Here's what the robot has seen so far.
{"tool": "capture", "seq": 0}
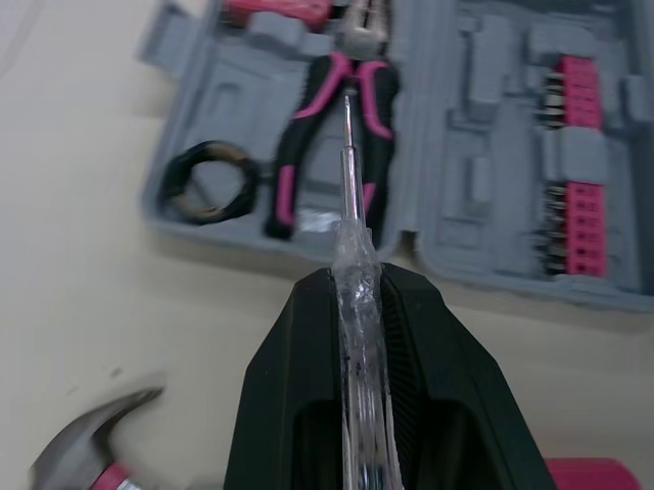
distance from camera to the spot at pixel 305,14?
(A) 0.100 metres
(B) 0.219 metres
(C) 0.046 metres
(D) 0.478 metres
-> B
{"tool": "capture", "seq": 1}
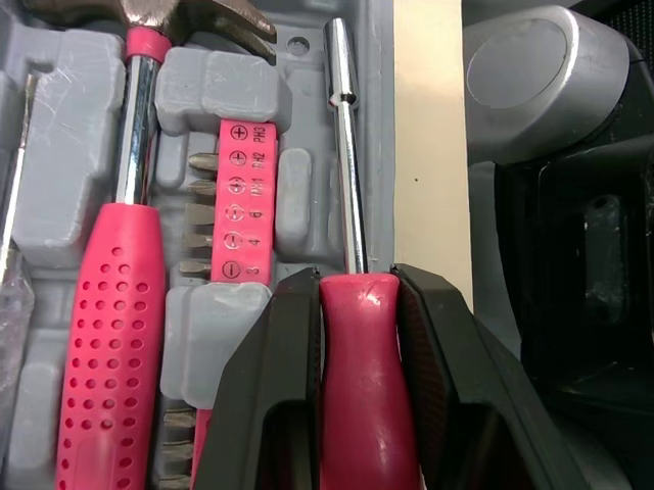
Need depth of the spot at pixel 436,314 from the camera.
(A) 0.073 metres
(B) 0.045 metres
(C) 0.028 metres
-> A
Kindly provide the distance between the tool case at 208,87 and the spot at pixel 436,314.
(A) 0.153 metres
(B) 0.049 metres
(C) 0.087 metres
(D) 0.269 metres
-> C
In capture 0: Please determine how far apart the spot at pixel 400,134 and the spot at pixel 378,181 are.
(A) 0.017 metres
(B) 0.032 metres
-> B
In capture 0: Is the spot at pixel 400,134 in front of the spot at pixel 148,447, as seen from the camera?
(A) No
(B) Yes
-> A
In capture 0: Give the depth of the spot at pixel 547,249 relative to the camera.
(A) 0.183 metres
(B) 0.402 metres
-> A
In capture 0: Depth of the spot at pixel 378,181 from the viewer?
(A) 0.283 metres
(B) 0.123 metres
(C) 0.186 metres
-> C
